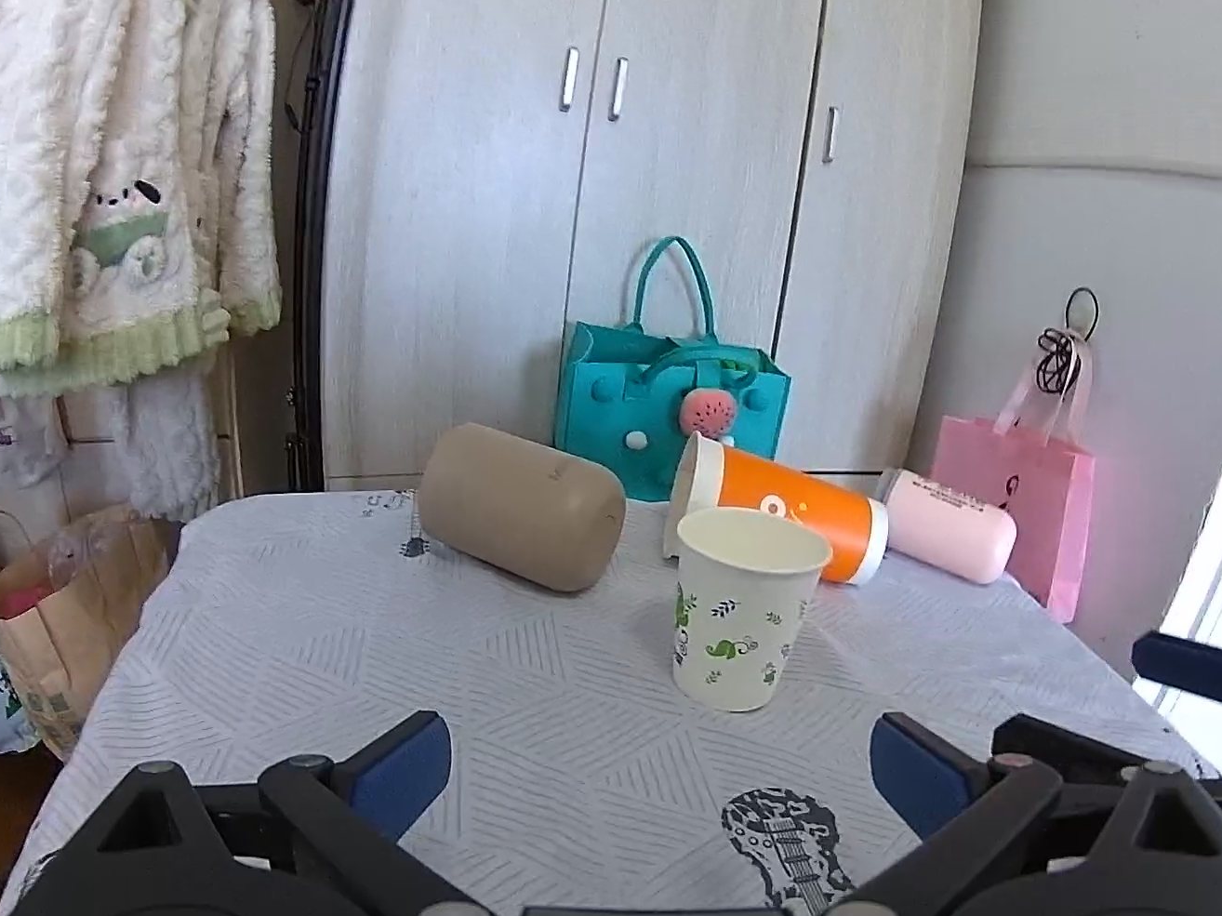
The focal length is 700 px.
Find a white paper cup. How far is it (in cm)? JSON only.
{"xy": [745, 631], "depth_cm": 29.7}
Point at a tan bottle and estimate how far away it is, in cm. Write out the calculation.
Position in the image: (533, 510)
Edge pixels: (424, 473), (617, 541)
Apparent size = √((617 - 424)² + (541 - 473)²) = 205 px
Real size ≈ 11.7 cm
Distance from the camera = focal length · real size / apparent size = 700 · 11.7 / 205 = 40.0 cm
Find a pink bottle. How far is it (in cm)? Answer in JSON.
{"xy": [941, 526], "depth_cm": 48.2}
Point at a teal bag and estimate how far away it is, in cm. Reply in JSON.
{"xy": [621, 388], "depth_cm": 82.3}
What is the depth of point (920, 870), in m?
0.066
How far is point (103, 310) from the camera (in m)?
0.462
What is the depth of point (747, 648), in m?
0.302
